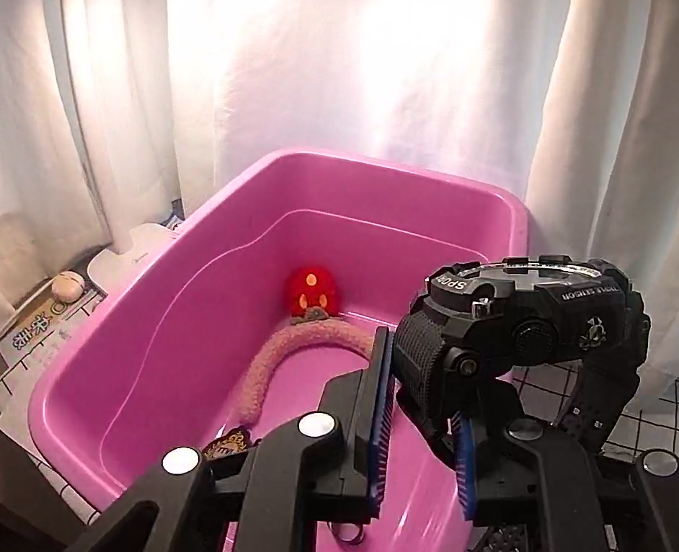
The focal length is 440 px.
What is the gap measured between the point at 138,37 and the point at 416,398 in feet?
1.975

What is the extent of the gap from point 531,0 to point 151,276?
1.108 ft

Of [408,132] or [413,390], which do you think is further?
[408,132]

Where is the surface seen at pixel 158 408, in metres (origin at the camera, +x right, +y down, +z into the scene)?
(-0.149, 0.108, 0.328)

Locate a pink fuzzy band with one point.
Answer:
[269,354]

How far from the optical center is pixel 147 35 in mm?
502

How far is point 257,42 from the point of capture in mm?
351

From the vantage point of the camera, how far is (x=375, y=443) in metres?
0.080

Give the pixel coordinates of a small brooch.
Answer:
[225,447]

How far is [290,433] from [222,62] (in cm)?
36.3

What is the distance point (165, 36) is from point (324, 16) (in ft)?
0.931

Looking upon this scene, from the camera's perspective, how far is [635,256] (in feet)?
1.065

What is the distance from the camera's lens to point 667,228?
0.978ft

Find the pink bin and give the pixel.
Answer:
(348, 180)

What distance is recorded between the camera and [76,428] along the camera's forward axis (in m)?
0.241

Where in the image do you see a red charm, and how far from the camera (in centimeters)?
[313,292], 47.9 centimeters

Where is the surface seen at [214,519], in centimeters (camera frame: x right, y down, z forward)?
(-2.5, 4.5, 7.1)

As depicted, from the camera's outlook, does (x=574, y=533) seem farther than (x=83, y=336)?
No

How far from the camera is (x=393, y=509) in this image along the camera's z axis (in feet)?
1.126

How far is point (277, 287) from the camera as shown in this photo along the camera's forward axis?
0.477 m

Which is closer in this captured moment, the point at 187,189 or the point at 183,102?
the point at 183,102

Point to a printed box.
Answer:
(38, 333)
